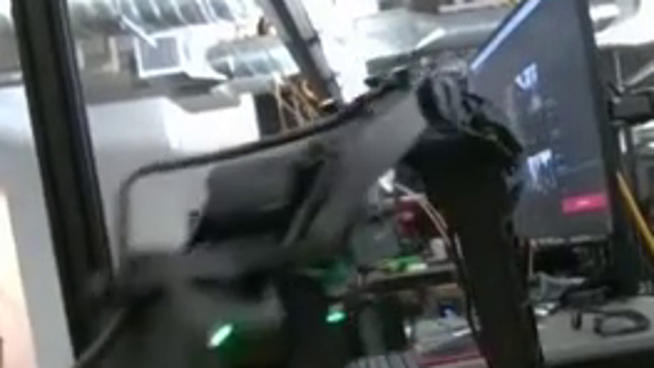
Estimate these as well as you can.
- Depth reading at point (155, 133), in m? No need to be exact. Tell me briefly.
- 5.2 m.
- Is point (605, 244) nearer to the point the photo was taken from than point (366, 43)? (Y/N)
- Y
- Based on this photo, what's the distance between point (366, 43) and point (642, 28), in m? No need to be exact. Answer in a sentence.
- I'd say 1.6 m.
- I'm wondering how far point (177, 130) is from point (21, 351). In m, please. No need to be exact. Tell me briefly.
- Looks like 1.7 m.
